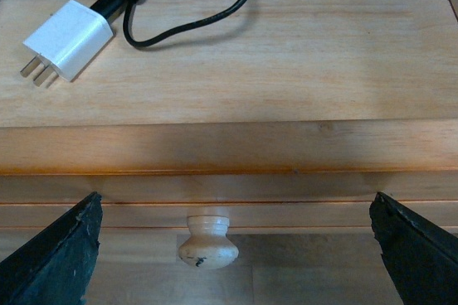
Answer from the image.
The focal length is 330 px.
You're trying to reach the charger seen at [66, 42]. Move left or right?
=> left
Along the direction of approach, how far does the charger seen at [66, 42] lie ahead of the tips? (in inches) Just the number.
=> 4.7
